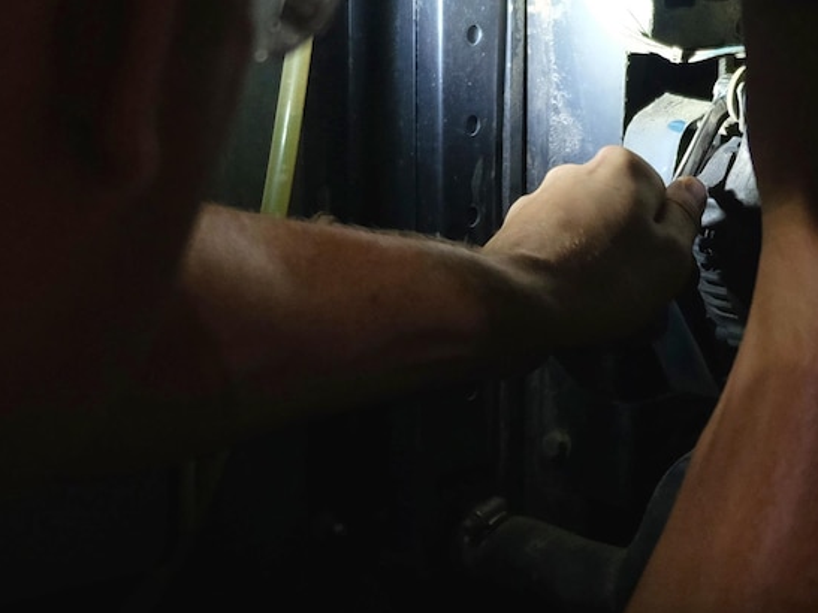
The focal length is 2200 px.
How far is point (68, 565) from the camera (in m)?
1.425
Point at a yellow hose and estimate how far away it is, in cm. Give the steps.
Position in the image: (286, 130)
Edges: (272, 214), (302, 42)
Size in the image = √((302 − 272)² + (214 − 42)²) = 175 px
Real size ≈ 10.9 cm
Depth = focal length × real size ÷ size in the image = 2200 × 10.9 ÷ 175 = 137.0 cm
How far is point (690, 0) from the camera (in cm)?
116.8
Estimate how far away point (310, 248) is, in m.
1.052
